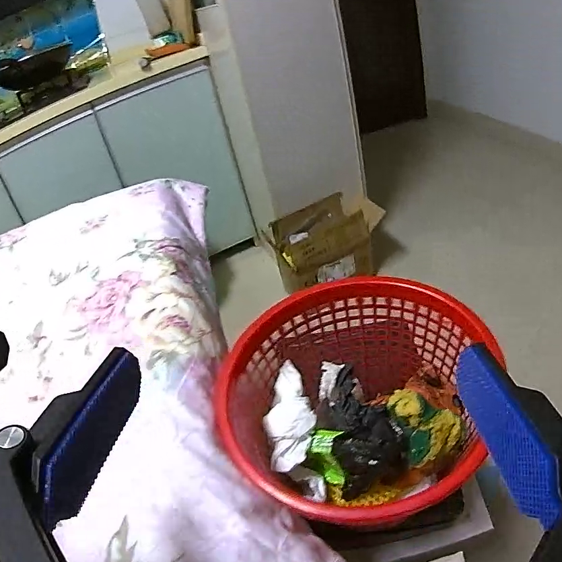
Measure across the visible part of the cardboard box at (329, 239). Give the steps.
Actual size: about 30.3 cm
Opposite edges: (272, 252), (373, 229)
Apparent size = sqrt((373 - 272)^2 + (252 - 229)^2) = 104 px
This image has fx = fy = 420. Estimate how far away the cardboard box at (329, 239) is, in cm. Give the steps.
Depth = focal length * actual size / apparent size = 420 * 30.3 / 104 = 122.4 cm
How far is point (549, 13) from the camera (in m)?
1.365
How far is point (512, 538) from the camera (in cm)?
58.6
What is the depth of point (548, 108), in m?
1.636
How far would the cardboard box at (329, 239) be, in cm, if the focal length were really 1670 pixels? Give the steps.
Depth = focal length * actual size / apparent size = 1670 * 30.3 / 104 = 486.5 cm
